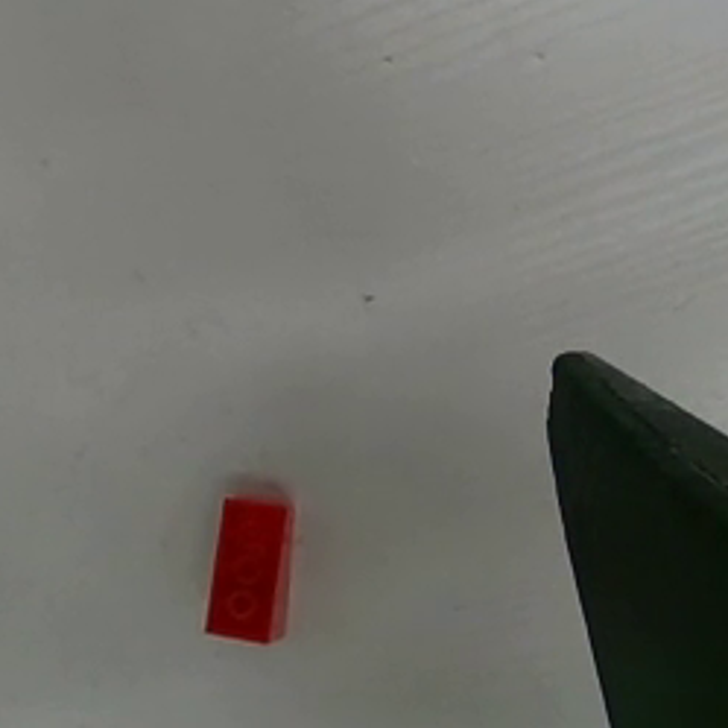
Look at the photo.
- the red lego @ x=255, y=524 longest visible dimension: 3.3 centimetres
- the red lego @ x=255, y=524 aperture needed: 1.8 centimetres
